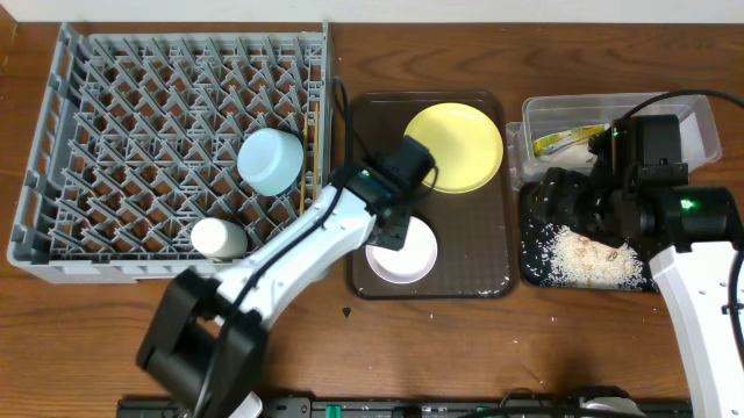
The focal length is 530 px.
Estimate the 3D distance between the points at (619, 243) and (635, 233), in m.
0.176
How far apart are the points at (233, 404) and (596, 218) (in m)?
0.431
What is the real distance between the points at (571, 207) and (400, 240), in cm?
23.0
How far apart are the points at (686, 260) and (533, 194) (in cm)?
28.9
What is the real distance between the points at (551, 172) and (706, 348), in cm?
28.5
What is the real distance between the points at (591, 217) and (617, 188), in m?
0.044
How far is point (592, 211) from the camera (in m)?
0.607
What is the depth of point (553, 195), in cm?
65.7
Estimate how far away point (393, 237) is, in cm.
74.4
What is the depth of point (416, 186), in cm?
66.2
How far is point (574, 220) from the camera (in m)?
0.640
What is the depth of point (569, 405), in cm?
70.4
